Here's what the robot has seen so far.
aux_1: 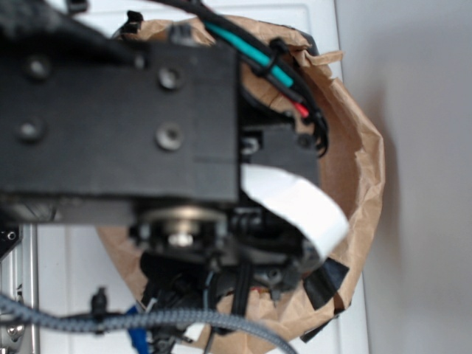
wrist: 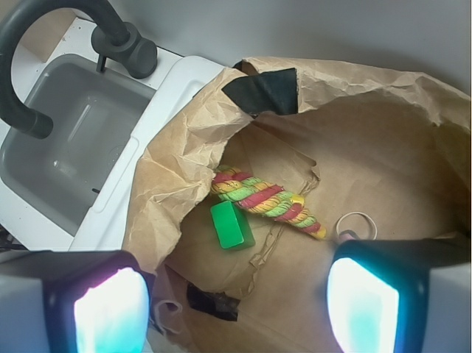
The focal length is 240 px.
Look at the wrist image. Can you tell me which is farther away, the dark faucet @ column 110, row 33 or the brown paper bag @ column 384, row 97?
the dark faucet
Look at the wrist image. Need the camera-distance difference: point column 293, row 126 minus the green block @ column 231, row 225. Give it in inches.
2.4 inches
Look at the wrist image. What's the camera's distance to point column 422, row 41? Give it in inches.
5.0 inches
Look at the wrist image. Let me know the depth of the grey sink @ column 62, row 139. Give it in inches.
13.3 inches
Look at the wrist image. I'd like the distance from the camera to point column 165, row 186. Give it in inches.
4.9 inches
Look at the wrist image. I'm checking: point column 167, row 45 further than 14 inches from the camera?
no
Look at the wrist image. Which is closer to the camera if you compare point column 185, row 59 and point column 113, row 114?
point column 185, row 59
